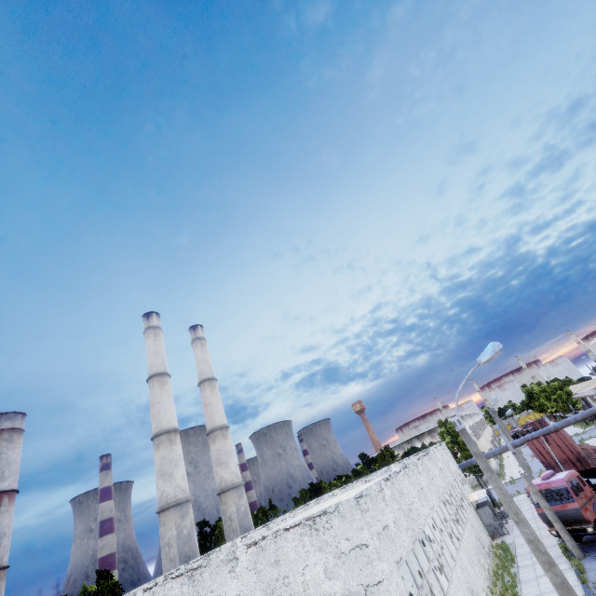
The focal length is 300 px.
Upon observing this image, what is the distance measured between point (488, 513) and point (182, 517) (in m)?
26.8

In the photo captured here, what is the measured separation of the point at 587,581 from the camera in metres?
15.5

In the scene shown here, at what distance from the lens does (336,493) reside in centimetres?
3756

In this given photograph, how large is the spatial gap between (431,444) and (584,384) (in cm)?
6375

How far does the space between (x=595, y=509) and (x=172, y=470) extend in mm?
30887

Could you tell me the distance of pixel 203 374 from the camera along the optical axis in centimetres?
3803

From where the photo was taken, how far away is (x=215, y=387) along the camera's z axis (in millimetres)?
37500

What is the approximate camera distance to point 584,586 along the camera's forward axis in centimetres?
1534

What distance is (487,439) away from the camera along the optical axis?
68375 mm

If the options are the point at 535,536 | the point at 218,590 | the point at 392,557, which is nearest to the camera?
the point at 535,536

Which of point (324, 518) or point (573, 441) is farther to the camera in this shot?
point (573, 441)

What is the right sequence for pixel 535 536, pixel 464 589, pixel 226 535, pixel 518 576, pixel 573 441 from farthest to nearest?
pixel 226 535
pixel 573 441
pixel 518 576
pixel 464 589
pixel 535 536

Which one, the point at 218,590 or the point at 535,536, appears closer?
the point at 535,536

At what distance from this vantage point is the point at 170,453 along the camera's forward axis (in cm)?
2784

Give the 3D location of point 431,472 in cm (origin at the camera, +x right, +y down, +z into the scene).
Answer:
(1032, 1349, 2302)

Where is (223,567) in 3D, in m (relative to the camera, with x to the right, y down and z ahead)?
(-3.61, 13.13, 14.52)

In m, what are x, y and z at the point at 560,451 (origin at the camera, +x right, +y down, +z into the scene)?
(19.13, 11.18, 21.75)

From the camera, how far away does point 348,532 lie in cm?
1209

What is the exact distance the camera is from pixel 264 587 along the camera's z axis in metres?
13.2

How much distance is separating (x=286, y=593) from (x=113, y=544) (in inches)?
3601

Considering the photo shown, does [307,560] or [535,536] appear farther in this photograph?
[307,560]

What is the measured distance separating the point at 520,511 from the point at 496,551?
75.6 ft

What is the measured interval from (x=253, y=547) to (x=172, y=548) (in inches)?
591
